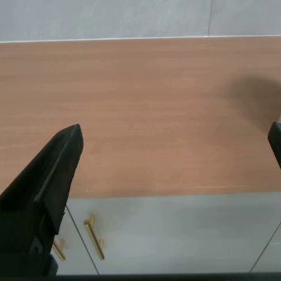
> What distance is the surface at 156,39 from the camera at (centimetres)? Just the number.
81.0
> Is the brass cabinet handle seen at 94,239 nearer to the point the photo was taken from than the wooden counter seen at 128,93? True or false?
true
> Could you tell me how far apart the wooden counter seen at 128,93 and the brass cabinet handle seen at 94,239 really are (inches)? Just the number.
12.4
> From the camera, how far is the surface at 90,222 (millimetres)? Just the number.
440
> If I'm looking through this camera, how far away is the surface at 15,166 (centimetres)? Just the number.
43.7
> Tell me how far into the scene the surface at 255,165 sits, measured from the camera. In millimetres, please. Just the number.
406
